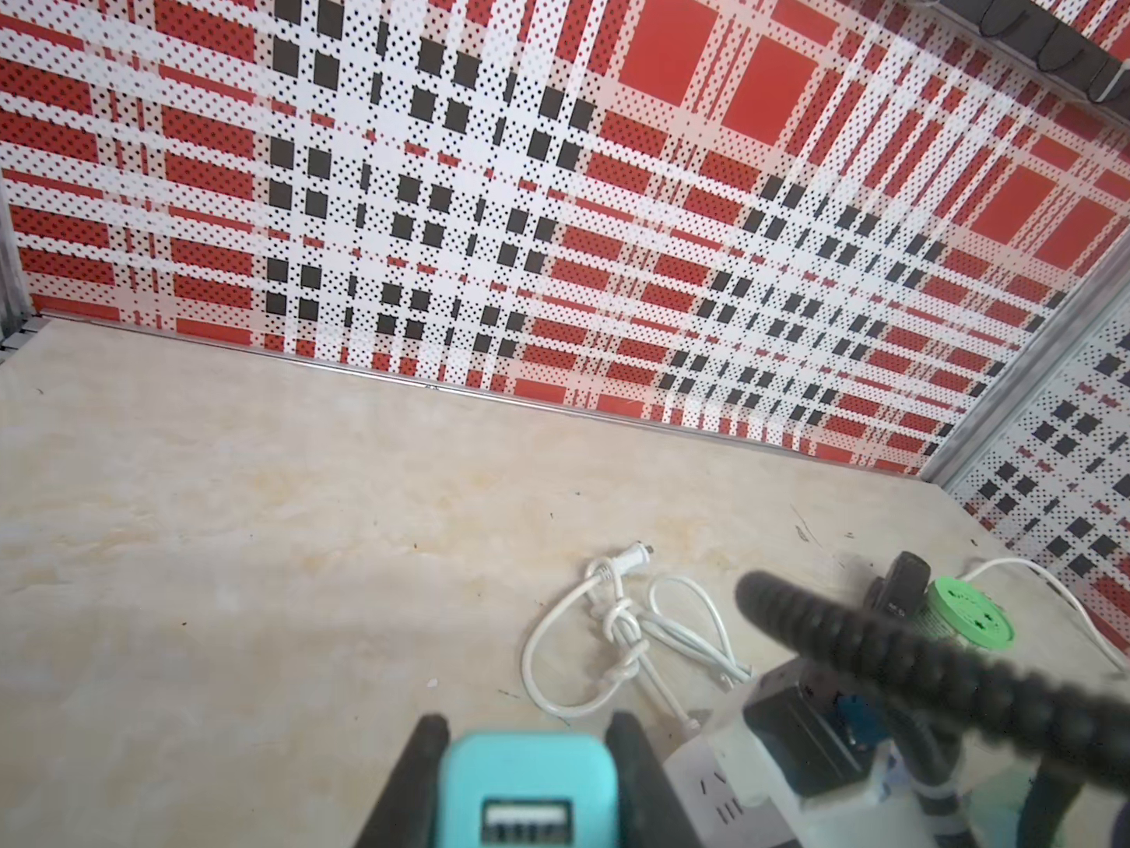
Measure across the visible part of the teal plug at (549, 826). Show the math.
Physical span ≈ 2.5 cm
Edge pixels: (436, 826), (619, 826)
Span in pixels = 619 - 436 = 183 px
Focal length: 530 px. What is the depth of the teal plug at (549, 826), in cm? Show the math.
Distance from the camera = focal length * physical span / span in pixels = 530 * 2.5 / 183 = 7.2 cm
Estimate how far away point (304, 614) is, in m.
0.322
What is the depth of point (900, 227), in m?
0.617
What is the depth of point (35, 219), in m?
0.448
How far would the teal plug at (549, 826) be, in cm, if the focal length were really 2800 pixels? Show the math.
Distance from the camera = focal length * physical span / span in pixels = 2800 * 2.5 / 183 = 38.3 cm
